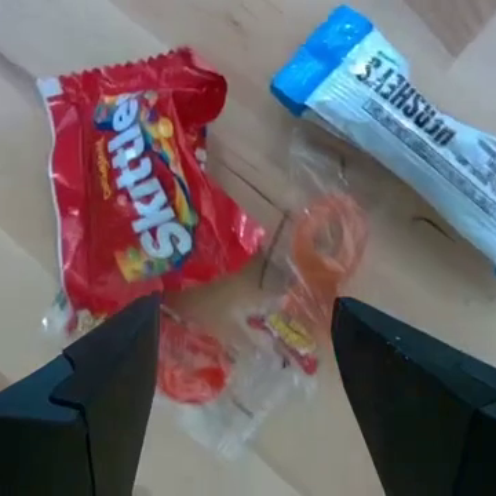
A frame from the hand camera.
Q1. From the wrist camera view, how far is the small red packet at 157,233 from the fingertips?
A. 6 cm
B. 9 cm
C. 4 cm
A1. C

